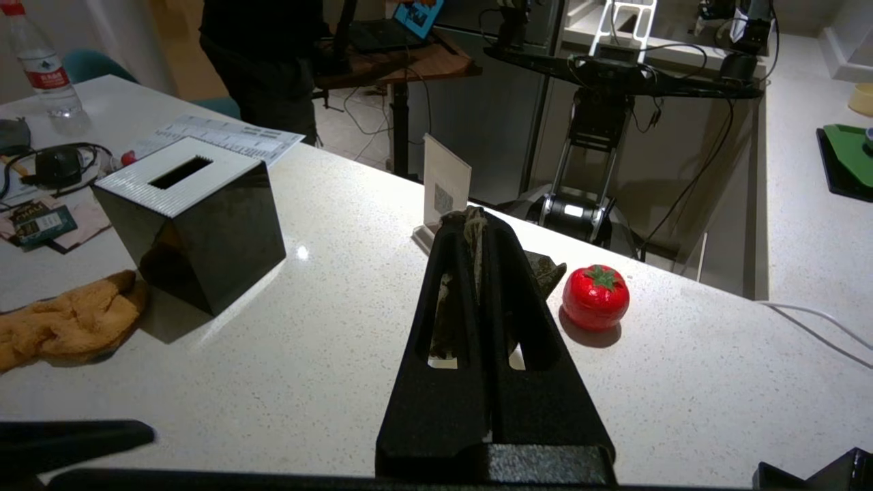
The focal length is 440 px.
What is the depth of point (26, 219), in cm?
65.0
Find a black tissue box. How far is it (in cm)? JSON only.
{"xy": [190, 226], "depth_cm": 46.9}
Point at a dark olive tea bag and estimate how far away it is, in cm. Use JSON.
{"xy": [471, 239], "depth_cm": 12.3}
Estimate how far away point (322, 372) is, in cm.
49.1
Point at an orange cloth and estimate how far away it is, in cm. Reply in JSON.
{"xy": [67, 320], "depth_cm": 48.8}
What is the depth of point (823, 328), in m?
0.549
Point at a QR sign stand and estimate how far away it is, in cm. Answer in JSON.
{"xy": [445, 190], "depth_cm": 59.5}
